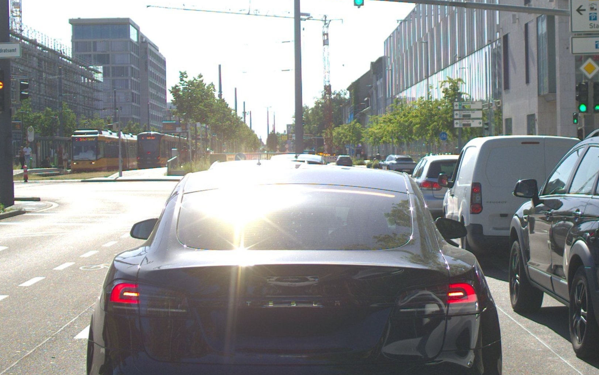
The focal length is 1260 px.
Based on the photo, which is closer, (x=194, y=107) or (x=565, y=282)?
(x=565, y=282)

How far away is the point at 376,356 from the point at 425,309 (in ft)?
0.94

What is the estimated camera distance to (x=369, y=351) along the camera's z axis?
531 centimetres

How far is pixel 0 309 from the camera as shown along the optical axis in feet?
40.1

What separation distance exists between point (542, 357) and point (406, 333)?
172 inches

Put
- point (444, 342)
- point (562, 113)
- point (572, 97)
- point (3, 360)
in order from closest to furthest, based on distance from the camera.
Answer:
point (444, 342)
point (3, 360)
point (572, 97)
point (562, 113)

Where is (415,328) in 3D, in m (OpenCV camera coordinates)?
(0.49, 0.59, 5.31)

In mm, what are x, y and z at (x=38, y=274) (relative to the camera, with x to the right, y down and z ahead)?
(-3243, 1072, 15707)

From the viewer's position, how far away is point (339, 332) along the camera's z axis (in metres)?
5.41

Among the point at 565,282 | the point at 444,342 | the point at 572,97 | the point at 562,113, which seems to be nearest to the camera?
the point at 444,342

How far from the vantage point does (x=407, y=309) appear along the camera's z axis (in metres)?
5.26

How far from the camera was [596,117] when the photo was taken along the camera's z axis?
6122 cm

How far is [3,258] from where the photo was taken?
17.8 metres

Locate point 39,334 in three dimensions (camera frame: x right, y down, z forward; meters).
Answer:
(-2.19, 1.22, 10.62)

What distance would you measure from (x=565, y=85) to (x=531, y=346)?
6225 centimetres

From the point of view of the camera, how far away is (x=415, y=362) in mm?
5332

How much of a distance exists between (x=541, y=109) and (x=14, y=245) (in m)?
58.4

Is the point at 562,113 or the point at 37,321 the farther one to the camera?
the point at 562,113

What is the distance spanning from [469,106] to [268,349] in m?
74.5

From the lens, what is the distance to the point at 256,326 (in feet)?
17.9

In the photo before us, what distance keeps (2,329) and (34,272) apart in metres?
4.93

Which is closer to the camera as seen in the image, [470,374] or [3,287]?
[470,374]

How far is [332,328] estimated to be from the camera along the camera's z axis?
17.5 ft
